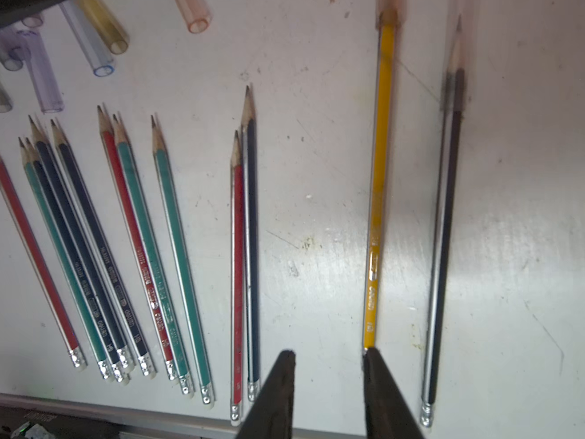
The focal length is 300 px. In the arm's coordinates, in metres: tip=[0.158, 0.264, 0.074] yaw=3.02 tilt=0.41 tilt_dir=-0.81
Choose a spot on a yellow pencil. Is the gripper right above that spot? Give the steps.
Yellow pencil: at (378, 187)
Going straight down, the gripper lands at: (373, 273)
Offset right in the image ~ 0.001 m
Offset up in the image ~ 0.042 m
Image right, in the arm's axes = (cos(yaw), sin(yaw)) = (cos(3.02), sin(3.02)) = (-0.993, 0.121)
Image up, in the arm's axes = (-sin(yaw), cos(yaw)) = (-0.121, -0.993)
Move = offset right * image right + offset up * image up = 0.001 * (-0.993, 0.121) + 0.042 * (-0.121, -0.993) = (-0.006, -0.042) m
Target = tip + move = (0.158, 0.264) + (-0.006, -0.042) = (0.152, 0.222) m
Length of the move = sqrt((-0.006)**2 + (-0.042)**2) = 0.042 m
Lined up (within 0.02 m)? 0.042 >= 0.02, so no
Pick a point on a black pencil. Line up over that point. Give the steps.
Black pencil: at (444, 229)
Going straight down, the gripper lands at: (373, 273)
Offset right in the image ~ 0.033 m
Offset up in the image ~ 0.026 m
Image right, in the arm's axes = (cos(yaw), sin(yaw)) = (cos(3.02), sin(3.02)) = (-0.993, 0.121)
Image up, in the arm's axes = (-sin(yaw), cos(yaw)) = (-0.121, -0.993)
Move = offset right * image right + offset up * image up = 0.033 * (-0.993, 0.121) + 0.026 * (-0.121, -0.993) = (-0.036, -0.022) m
Target = tip + move = (0.158, 0.264) + (-0.036, -0.022) = (0.122, 0.242) m
Length of the move = sqrt((-0.036)**2 + (-0.022)**2) = 0.042 m
Lined up before the move (within 0.02 m)? 0.042 >= 0.02, so no
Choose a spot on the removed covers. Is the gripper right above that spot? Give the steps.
Removed covers: at (101, 21)
Going straight down, the gripper lands at: (373, 273)
Offset right in the image ~ -0.167 m
Offset up in the image ~ 0.126 m
Image right, in the arm's axes = (cos(yaw), sin(yaw)) = (cos(3.02), sin(3.02)) = (-0.993, 0.121)
Image up, in the arm's axes = (-sin(yaw), cos(yaw)) = (-0.121, -0.993)
Move = offset right * image right + offset up * image up = -0.167 * (-0.993, 0.121) + 0.126 * (-0.121, -0.993) = (0.151, -0.145) m
Target = tip + move = (0.158, 0.264) + (0.151, -0.145) = (0.309, 0.119) m
Length of the move = sqrt(0.151**2 + (-0.145)**2) = 0.209 m
Lined up (within 0.02 m)? 0.209 >= 0.02, so no
